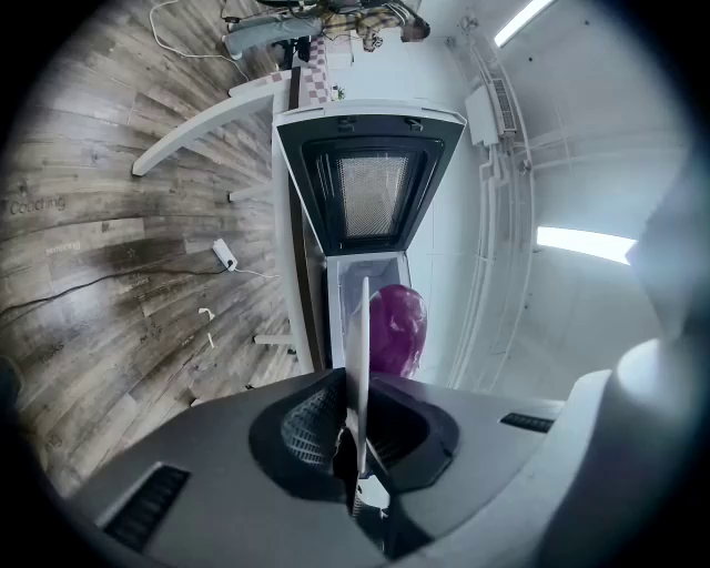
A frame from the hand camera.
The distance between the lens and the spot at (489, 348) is 245 cm.
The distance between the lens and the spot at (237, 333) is 103 cm.
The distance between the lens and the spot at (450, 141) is 17 cm.
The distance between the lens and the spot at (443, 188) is 224 cm.
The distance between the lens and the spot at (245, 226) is 120 cm.
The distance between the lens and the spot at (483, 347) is 247 cm.
